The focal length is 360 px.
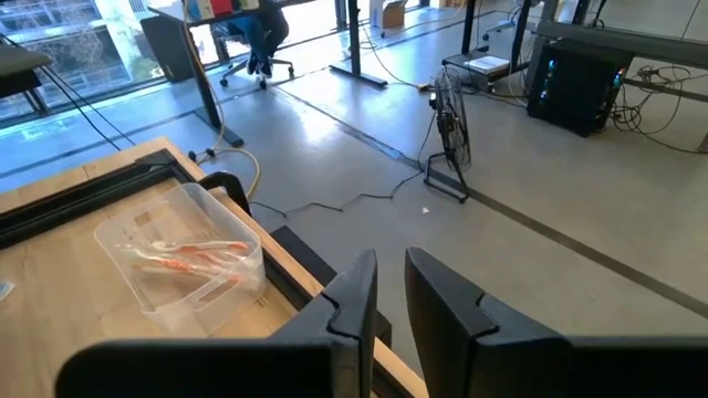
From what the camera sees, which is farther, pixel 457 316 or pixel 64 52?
pixel 64 52

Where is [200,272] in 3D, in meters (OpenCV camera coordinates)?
(-0.198, 0.091, 0.440)

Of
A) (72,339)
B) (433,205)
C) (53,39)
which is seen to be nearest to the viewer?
(72,339)

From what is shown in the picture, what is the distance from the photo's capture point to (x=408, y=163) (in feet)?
7.351

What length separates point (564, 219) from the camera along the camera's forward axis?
1.763m

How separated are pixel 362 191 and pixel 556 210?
102.0 cm

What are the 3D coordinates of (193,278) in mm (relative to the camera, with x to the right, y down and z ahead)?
(-212, 100, 450)

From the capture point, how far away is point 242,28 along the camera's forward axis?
2.957 m

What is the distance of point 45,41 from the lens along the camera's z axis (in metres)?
2.905

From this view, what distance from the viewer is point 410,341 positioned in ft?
4.318

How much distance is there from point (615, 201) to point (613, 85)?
2.672 feet

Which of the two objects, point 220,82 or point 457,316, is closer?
point 457,316

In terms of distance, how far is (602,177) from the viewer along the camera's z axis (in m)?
2.018

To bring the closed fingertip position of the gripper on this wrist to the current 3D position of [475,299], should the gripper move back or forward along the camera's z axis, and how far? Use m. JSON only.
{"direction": "back", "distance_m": 0.038}

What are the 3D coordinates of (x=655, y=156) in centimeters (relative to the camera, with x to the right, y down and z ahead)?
(179.8, -25.9, 216.1)

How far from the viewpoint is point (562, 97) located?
241.5 centimetres

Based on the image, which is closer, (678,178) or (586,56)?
(678,178)

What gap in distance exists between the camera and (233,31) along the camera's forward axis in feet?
10.130

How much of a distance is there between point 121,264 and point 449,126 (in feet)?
5.245

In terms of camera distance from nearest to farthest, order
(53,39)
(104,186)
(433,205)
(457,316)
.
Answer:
(457,316) < (104,186) < (433,205) < (53,39)

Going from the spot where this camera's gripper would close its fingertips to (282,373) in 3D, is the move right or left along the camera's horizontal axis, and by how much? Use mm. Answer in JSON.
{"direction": "left", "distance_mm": 18}

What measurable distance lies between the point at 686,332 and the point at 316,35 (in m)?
4.362

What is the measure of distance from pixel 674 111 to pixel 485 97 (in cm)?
132.7

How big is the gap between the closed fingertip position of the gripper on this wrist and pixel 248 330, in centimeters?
36.4

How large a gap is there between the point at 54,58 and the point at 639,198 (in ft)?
14.331

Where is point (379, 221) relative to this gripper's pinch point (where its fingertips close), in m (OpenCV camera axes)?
(0.087, 0.097, 1.719)

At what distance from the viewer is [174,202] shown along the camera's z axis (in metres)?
0.531
